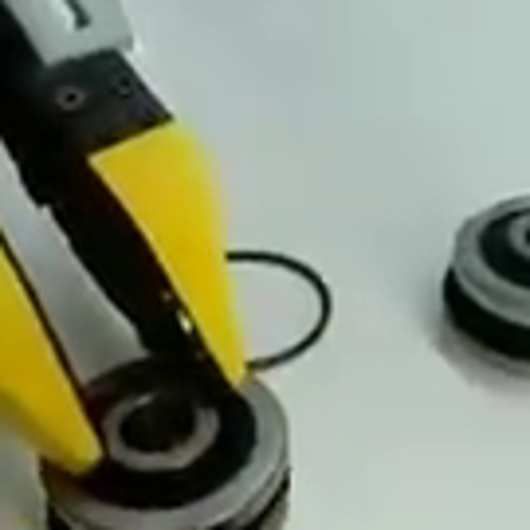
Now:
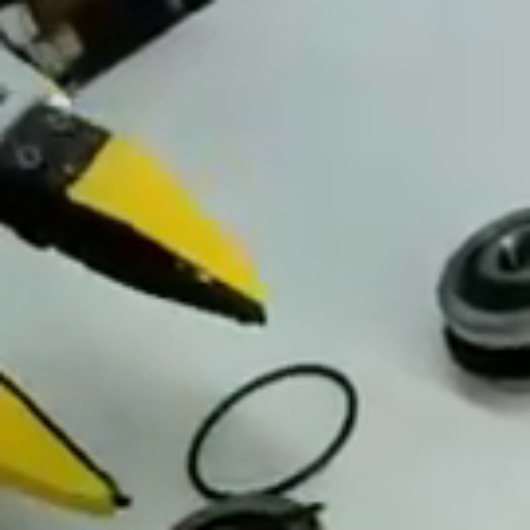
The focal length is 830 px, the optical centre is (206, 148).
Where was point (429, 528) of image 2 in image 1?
[375, 469]
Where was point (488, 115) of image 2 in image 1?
out of view
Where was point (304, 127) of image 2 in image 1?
[343, 32]
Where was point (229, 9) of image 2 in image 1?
out of view
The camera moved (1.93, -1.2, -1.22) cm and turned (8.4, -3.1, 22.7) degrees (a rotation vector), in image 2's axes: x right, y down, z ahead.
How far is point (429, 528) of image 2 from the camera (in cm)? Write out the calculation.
Match in image 1: (375, 469)
Lens distortion: too large to triangulate
Depth by eye: about 14.0 cm
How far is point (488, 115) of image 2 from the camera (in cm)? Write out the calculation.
Match in image 1: out of view, so can't triangulate
Depth by eye: about 27.2 cm
